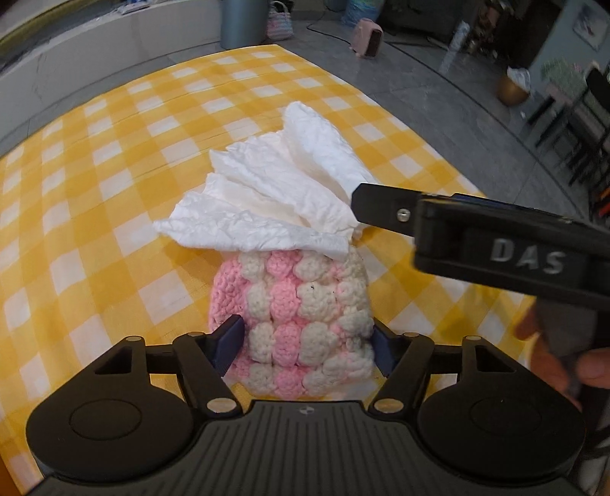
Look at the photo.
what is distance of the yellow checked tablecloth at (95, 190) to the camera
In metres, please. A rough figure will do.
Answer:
About 0.18 metres
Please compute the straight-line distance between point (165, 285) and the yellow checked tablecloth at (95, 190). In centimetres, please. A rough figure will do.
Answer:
About 11 centimetres
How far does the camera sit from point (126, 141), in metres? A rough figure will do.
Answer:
About 0.21 metres
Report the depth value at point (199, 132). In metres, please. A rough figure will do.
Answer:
About 0.23 metres
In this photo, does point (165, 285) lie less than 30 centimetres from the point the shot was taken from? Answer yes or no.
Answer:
Yes
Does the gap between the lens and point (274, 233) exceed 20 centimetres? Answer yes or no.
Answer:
No
